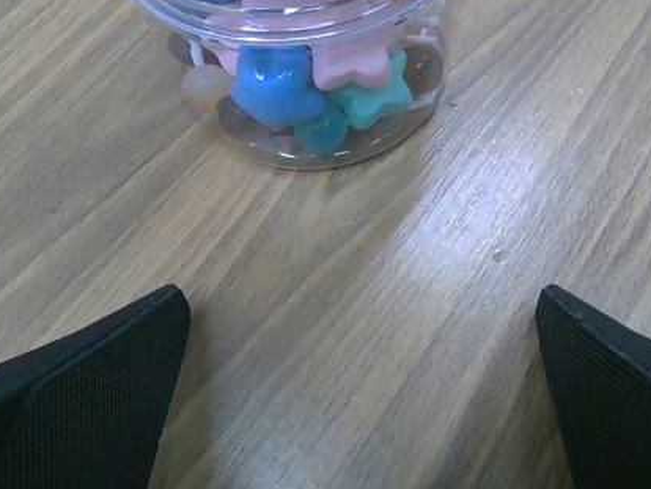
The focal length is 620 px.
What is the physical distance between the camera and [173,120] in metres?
0.182

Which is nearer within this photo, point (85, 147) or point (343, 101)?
point (343, 101)

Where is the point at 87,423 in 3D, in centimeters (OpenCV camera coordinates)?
(-3.9, 2.9, 10.5)

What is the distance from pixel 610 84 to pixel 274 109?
102mm

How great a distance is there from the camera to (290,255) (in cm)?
16.3

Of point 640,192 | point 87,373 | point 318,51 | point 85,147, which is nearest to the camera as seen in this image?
point 87,373

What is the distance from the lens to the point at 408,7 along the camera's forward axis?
12.8cm

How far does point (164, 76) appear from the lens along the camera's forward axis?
0.189 m

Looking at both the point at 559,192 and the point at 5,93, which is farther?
the point at 5,93

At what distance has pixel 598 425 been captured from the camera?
106 mm

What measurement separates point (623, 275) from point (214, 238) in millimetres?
107

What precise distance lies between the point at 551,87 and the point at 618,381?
108mm

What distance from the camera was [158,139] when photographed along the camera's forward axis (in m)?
0.180

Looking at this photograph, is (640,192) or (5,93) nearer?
(640,192)

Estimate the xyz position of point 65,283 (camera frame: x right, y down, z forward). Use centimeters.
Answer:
(-6.6, 1.0, 16.5)

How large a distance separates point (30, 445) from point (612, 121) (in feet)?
0.526

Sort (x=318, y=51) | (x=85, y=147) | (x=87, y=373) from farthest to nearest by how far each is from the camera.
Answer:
1. (x=85, y=147)
2. (x=318, y=51)
3. (x=87, y=373)

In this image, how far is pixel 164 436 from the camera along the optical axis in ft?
0.485

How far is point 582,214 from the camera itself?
0.524ft

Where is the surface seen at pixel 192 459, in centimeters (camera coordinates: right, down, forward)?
(-3.0, 4.9, 14.5)

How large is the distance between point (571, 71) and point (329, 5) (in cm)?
9.2

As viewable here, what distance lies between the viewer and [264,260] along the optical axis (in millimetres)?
163

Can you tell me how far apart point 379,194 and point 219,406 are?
68 mm
